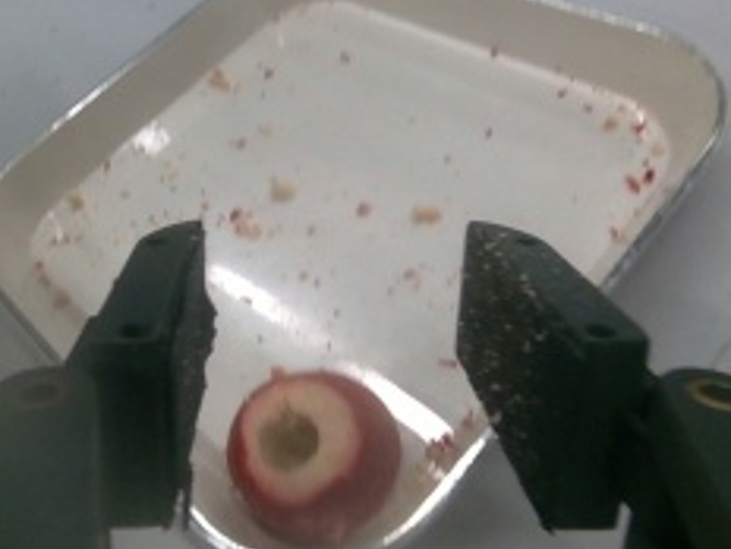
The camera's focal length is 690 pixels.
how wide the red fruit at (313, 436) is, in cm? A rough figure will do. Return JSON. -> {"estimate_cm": 3}
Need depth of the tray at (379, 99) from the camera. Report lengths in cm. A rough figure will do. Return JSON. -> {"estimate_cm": 19}
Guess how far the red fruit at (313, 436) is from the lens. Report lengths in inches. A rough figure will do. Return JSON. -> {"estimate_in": 5}
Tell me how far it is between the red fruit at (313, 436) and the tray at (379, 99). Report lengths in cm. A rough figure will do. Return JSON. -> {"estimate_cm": 11}
